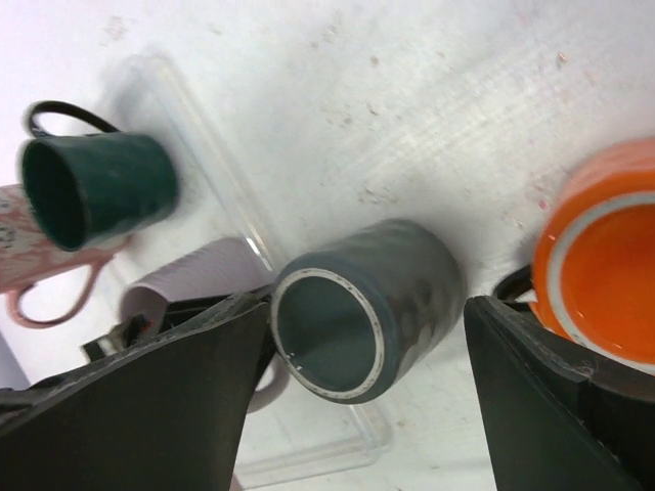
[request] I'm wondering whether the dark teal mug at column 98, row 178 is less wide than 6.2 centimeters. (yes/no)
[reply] no
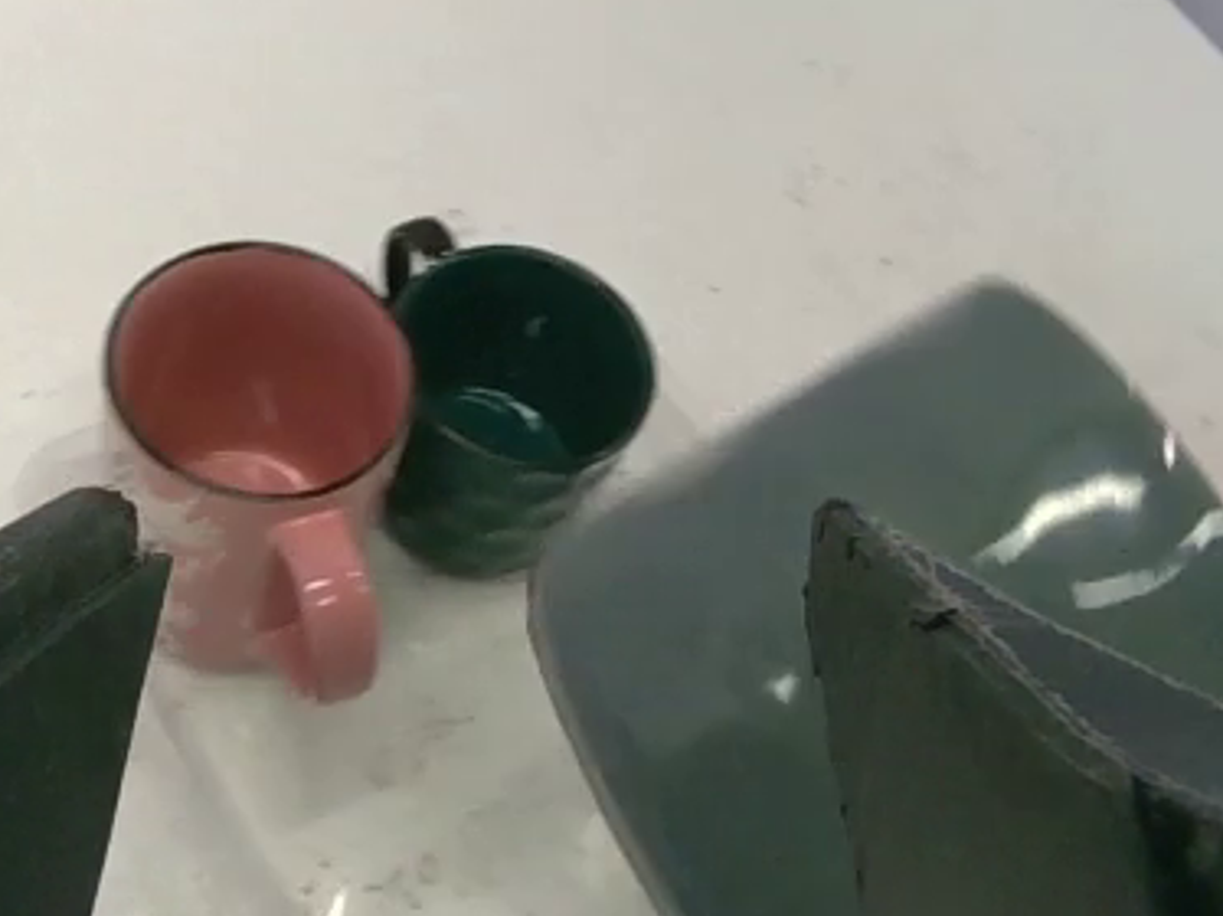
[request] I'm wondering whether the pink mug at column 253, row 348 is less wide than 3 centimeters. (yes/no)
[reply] no
